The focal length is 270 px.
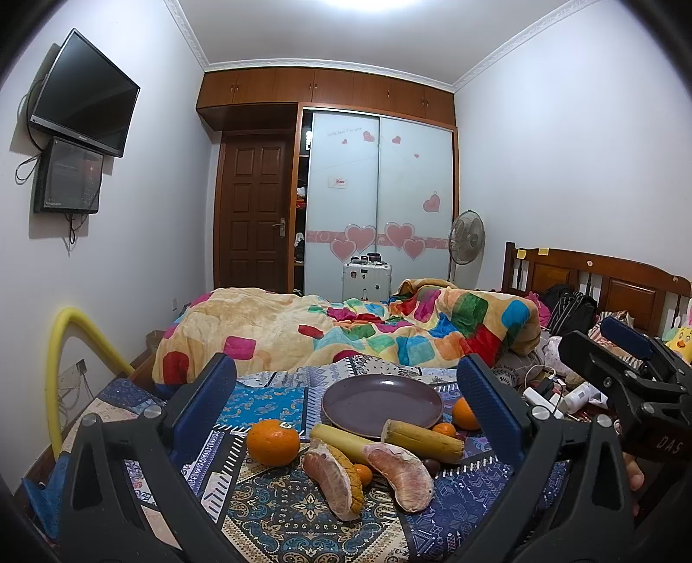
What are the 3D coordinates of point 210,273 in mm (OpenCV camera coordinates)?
(-1528, -63, 2705)

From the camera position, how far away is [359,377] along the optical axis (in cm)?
48.5

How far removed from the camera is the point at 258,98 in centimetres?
191.4

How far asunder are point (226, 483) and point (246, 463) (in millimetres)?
45

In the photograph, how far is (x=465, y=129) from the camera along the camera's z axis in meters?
2.095

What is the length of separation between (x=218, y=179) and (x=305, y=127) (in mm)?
1163

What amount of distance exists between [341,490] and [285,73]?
2.791 m

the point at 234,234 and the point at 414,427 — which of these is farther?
the point at 234,234

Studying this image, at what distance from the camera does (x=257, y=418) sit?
0.361 metres

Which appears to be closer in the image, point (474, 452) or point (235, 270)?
point (474, 452)

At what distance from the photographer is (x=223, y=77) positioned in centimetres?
180.2

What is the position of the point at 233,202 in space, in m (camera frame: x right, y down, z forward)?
(-1.236, -0.842, 2.627)

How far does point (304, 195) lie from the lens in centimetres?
225.0

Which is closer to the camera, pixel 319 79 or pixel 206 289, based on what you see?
pixel 319 79

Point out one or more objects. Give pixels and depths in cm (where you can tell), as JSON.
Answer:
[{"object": "colourful quilt", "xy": [346, 329]}, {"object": "wooden headboard", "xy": [606, 282]}, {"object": "patterned blue cloth", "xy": [277, 516]}, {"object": "yellow foam tube", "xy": [53, 355]}, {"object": "empty purple plate", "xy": [382, 404], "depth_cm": 41.3}]

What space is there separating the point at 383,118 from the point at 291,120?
93.6 centimetres

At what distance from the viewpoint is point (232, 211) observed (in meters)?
2.642

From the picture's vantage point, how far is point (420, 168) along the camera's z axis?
2.270 meters
